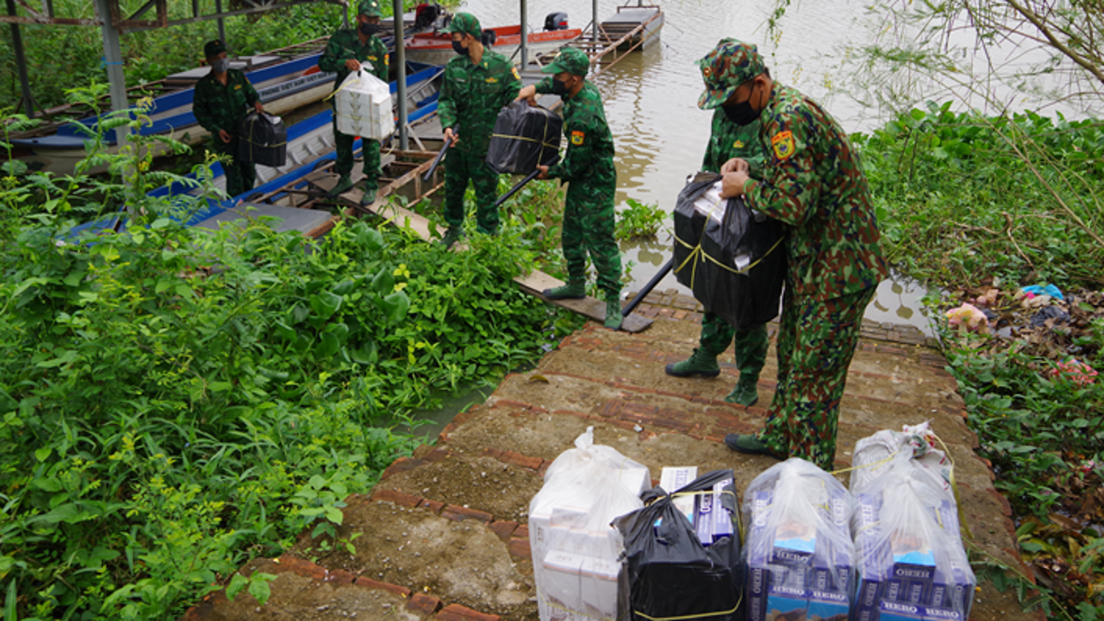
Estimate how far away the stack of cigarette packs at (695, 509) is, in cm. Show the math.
Endpoints: (696, 466), (697, 536)
True size ≈ 19.2 cm
Size in pixels = √((697 − 696)² + (536 − 466)²) = 70 px
Focal length ≈ 730 px
Depth = focal length × true size / size in pixels = 730 × 19.2 / 70 = 200.2 cm
